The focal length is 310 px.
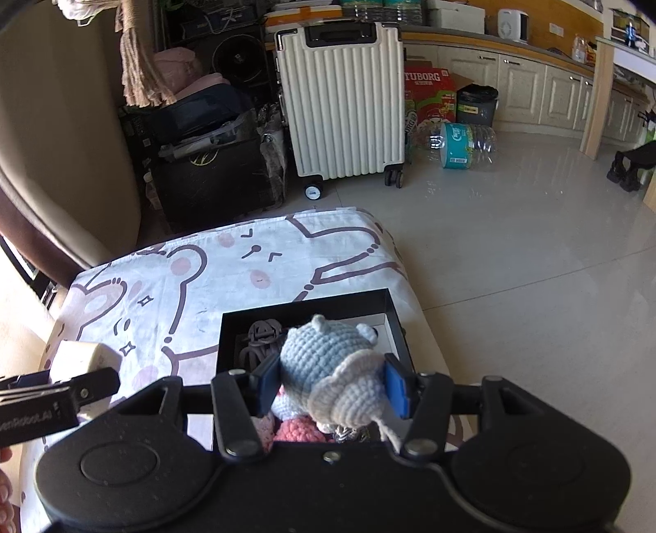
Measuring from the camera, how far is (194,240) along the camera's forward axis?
554mm

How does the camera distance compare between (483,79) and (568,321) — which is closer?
(568,321)

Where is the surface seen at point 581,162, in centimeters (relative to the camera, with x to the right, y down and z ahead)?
(125.9, -62.1, 108.3)

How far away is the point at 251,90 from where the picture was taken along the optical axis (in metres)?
1.053

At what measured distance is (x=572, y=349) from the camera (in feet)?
1.640

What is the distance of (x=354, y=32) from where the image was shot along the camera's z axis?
588 mm

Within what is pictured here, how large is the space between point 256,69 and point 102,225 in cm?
89.4

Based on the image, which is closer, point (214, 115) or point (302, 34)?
point (302, 34)

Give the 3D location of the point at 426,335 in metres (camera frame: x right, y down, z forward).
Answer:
(0.124, 0.069, 0.396)

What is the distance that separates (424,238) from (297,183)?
482 millimetres

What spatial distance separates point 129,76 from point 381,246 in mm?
505

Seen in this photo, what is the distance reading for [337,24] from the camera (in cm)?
56.9

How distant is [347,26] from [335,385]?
0.840 meters

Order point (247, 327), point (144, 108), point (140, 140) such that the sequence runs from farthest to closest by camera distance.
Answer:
point (140, 140) → point (144, 108) → point (247, 327)

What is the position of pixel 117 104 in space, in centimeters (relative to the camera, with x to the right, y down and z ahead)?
(-79.2, -65.8, 75.4)

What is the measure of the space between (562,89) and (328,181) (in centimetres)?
153.1

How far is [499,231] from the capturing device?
760mm

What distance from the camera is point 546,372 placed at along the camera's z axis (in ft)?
1.580

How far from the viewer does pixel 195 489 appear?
41mm

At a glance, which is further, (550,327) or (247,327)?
(550,327)

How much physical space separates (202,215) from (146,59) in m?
0.567

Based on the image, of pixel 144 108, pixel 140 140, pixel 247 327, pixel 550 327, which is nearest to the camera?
pixel 247 327

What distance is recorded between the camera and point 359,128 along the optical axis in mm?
802
